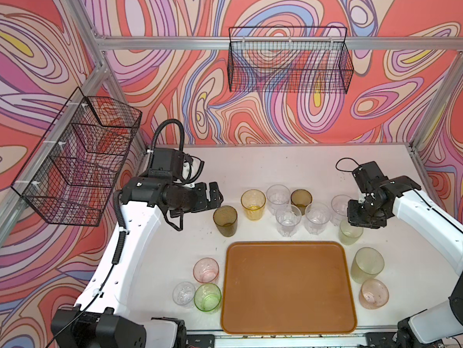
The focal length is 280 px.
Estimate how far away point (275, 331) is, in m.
0.77
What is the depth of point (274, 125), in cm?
120.5
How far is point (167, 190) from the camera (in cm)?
53.2
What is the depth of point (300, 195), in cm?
98.4
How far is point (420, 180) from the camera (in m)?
1.12
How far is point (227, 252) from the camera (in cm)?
91.6
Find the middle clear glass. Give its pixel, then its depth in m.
(317, 215), 0.969 m
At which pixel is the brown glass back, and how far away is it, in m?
(302, 198), 0.993 m
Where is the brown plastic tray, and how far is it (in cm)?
(271, 287), 85.5 cm
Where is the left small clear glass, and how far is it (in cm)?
(184, 292), 81.6 cm
